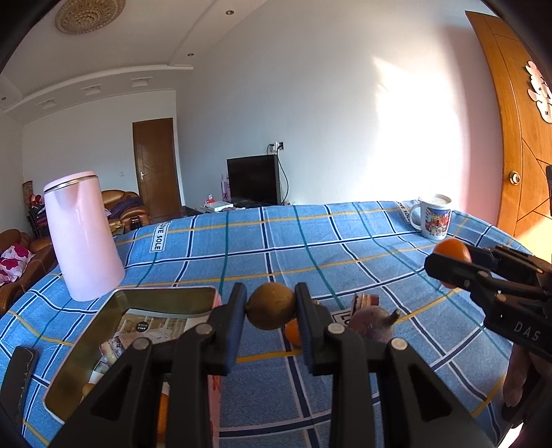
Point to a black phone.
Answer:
(19, 376)

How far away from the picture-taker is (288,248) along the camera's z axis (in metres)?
0.41

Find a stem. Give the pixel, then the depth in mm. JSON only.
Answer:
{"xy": [394, 316], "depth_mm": 151}

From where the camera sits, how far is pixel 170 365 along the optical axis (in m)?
0.06

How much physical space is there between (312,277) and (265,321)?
8.76 inches

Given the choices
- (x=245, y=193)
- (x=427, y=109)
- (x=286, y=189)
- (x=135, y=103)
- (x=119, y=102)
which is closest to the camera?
(x=427, y=109)

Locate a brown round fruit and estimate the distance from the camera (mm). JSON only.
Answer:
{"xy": [272, 310], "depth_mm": 103}

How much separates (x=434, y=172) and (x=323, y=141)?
0.81m

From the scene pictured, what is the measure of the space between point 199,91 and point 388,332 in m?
3.63

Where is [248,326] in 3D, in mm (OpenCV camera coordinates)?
(-25, 105, 228)

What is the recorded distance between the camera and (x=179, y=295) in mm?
231

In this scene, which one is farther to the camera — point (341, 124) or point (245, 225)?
point (341, 124)

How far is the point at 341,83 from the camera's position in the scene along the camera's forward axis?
1.09 metres

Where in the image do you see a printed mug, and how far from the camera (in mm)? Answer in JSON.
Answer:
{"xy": [435, 217], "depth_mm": 378}

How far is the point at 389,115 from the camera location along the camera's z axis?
37.44 inches

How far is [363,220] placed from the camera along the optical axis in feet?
1.53

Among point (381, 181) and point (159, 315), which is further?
point (381, 181)

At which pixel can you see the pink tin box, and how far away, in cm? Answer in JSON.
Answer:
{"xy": [138, 327], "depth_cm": 21.3}

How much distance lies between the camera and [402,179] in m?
1.04

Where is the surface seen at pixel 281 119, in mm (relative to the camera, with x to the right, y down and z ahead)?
(101, -999, 1618)

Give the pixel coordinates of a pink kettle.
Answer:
[85, 238]

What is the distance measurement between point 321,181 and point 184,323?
57.97 inches

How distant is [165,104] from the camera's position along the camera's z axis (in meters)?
3.38
